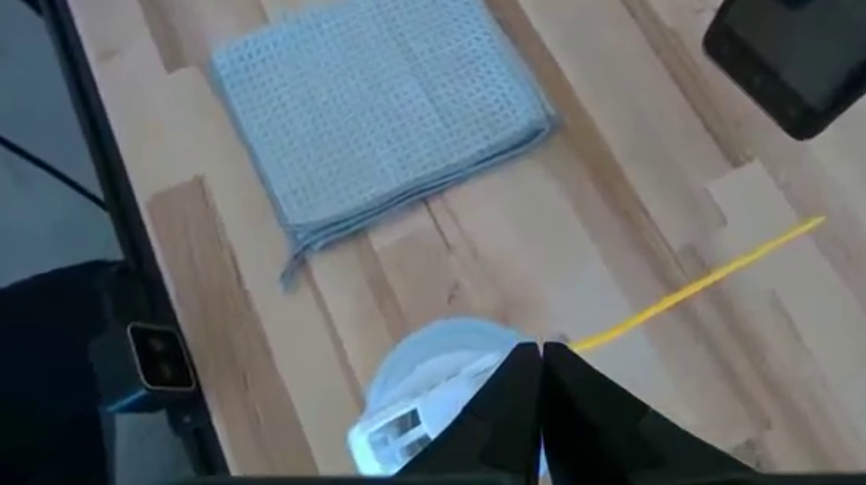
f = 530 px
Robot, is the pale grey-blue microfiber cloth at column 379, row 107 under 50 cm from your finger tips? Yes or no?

yes

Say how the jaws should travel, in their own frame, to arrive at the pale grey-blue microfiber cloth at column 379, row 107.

left 9.1 cm, then up 4.1 cm, then forward 29.3 cm

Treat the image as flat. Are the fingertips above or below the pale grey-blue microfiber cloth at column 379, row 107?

below

